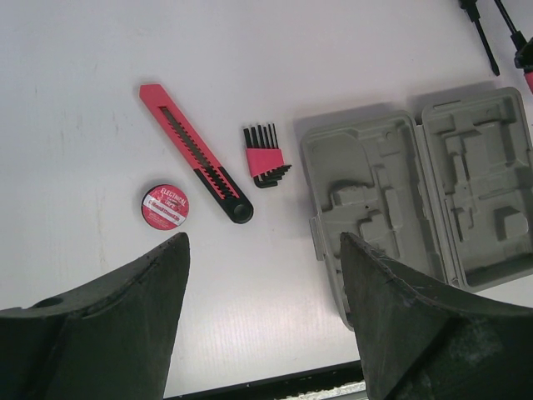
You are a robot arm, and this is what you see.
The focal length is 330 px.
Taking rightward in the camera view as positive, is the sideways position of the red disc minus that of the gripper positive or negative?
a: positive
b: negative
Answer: b
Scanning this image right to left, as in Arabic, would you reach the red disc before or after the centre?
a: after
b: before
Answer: a
